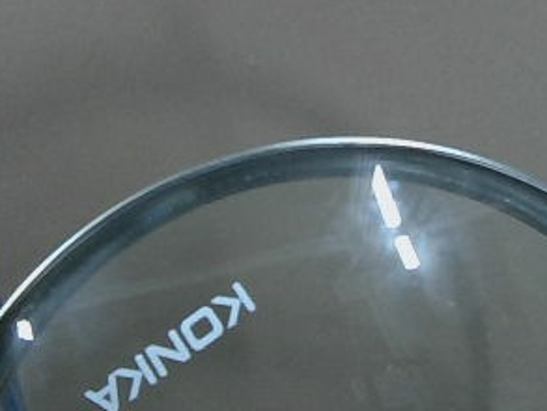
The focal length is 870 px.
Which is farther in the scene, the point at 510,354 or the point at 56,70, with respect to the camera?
the point at 56,70

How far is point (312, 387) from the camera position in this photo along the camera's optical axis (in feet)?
0.83

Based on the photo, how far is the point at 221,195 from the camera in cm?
20.3

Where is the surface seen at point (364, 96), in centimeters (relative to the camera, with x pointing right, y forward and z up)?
(2.8, 26.3, 3.3)

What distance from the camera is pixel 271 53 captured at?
0.26m

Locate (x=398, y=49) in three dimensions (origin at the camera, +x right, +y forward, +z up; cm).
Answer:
(3.8, 26.2, 4.8)

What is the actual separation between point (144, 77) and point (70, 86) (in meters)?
0.02

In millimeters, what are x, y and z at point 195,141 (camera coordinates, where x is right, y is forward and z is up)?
(-24, 267, 20)

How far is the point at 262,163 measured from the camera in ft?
0.66

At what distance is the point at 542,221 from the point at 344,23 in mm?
95

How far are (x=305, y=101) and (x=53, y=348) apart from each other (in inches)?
3.98

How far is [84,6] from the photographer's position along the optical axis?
26.6 cm

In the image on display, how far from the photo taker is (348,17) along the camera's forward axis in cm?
26.2

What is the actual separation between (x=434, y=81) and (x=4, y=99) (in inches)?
5.18

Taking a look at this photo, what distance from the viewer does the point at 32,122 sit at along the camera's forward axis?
0.27 m

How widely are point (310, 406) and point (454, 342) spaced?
0.04m

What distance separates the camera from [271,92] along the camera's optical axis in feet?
0.87

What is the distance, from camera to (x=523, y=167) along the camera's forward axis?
0.860 feet

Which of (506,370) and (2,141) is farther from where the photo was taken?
(2,141)

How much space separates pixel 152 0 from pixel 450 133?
100 millimetres

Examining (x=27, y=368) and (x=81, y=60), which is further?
(x=81, y=60)
